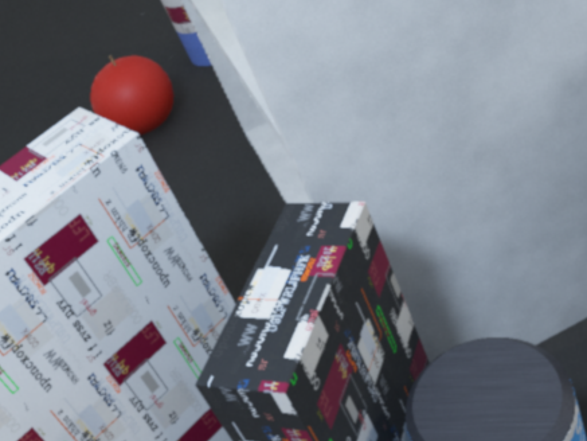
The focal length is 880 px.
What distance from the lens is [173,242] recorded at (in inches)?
17.22

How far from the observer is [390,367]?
38.6cm

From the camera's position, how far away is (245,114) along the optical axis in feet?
2.434

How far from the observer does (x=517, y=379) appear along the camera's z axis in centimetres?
34.1

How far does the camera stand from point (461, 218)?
0.432 m

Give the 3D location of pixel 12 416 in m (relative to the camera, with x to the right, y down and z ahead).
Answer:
(-0.129, 0.090, 0.408)

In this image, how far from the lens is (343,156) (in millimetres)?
390

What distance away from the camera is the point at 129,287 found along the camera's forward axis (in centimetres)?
42.8

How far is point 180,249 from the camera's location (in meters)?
0.441

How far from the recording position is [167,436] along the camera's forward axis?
18.67 inches

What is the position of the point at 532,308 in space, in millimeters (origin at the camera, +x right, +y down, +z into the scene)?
(132, 49, 484)

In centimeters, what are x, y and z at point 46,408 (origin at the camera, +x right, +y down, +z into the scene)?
(-11.7, 8.8, 41.9)
